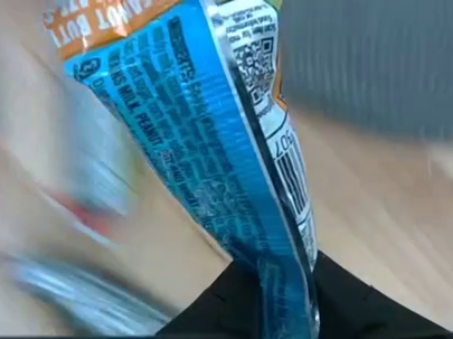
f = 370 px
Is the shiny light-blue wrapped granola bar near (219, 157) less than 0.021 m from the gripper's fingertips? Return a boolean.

False

